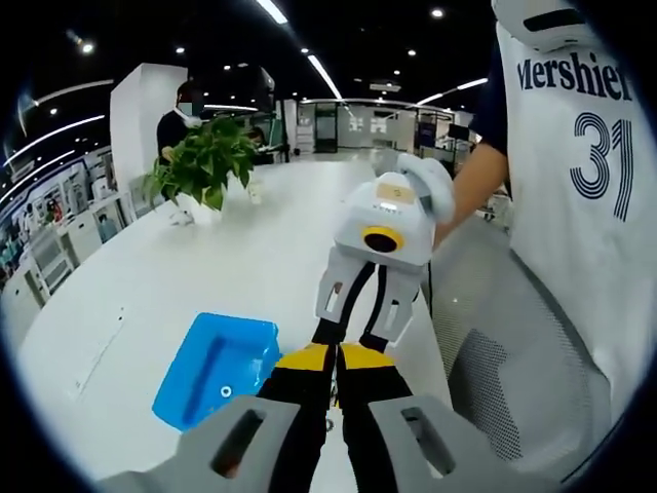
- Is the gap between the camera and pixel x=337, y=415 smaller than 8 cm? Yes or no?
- no
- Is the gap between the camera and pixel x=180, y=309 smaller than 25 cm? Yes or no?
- no
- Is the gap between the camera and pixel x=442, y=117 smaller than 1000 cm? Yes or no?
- yes
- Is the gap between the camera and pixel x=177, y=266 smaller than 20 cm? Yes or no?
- no
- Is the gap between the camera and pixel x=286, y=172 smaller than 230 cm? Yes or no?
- yes
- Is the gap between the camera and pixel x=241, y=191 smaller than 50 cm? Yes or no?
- no
